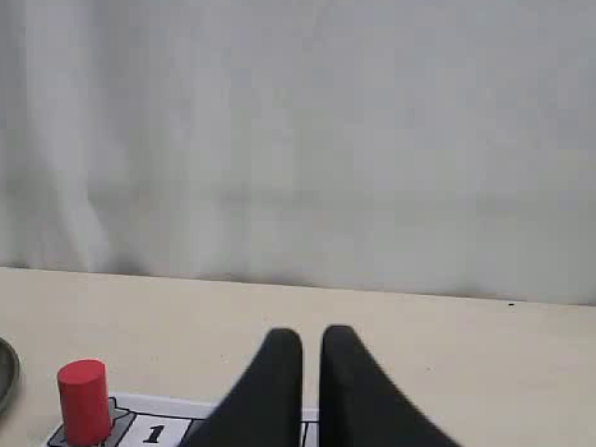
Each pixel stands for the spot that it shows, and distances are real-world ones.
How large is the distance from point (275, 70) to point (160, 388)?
1.126 ft

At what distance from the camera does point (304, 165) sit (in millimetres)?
702

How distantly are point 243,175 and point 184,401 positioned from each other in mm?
281

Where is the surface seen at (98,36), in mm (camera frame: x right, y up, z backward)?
(-214, 201, -680)

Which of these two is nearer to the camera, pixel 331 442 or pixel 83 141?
pixel 331 442

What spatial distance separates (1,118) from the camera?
729mm

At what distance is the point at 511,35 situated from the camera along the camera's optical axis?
2.050 feet

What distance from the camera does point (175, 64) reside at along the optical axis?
681mm

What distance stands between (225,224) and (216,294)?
0.083 metres

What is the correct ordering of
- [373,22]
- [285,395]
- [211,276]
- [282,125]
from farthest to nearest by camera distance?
[211,276] → [282,125] → [373,22] → [285,395]

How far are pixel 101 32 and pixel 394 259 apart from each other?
1.341 ft

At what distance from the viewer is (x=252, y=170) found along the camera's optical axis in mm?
712

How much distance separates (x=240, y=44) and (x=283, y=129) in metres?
0.100

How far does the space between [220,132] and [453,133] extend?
9.97 inches

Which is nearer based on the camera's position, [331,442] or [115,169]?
[331,442]

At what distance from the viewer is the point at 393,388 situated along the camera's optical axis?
9.3 centimetres

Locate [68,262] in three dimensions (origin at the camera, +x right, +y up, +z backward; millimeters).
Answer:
(-287, -49, -786)

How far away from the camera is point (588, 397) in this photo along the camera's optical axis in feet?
1.783

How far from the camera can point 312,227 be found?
2.382ft

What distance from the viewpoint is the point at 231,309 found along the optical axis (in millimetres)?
689

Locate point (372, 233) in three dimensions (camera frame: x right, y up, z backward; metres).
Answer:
(0.084, -0.011, -0.718)

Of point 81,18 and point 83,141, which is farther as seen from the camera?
point 83,141

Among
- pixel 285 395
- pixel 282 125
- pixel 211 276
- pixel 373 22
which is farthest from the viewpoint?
pixel 211 276
